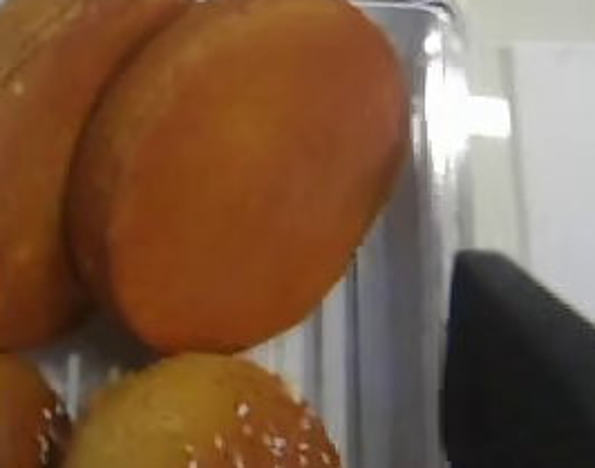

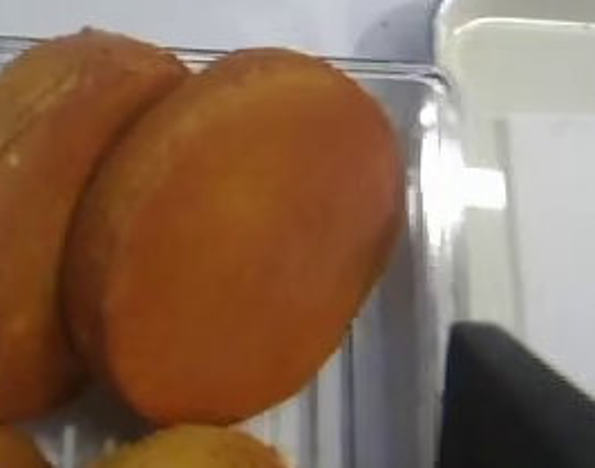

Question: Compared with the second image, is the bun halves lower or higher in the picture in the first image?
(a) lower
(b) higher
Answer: (b)

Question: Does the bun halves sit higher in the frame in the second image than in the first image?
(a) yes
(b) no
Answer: (b)

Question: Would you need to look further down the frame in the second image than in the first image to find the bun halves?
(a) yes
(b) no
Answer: (a)

